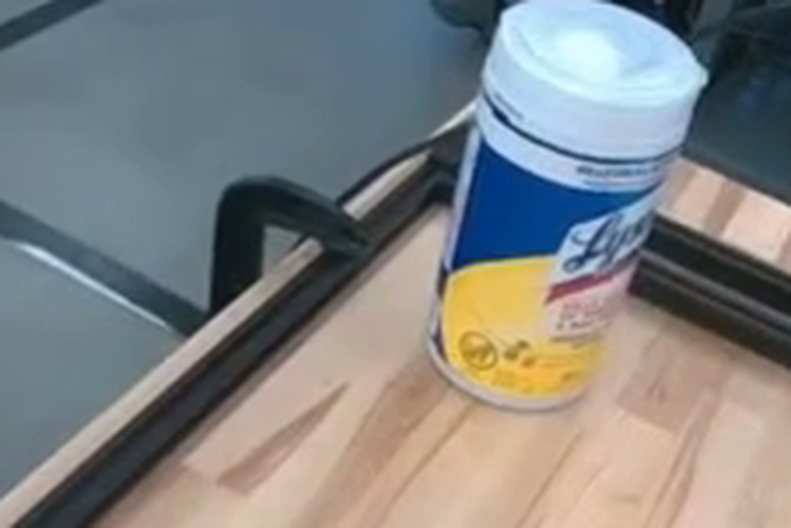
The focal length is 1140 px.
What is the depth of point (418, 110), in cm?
249.7
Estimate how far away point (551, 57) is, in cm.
54.7
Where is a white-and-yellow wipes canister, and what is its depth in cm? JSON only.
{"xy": [561, 208], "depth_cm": 57.2}
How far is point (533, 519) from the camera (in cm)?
61.6
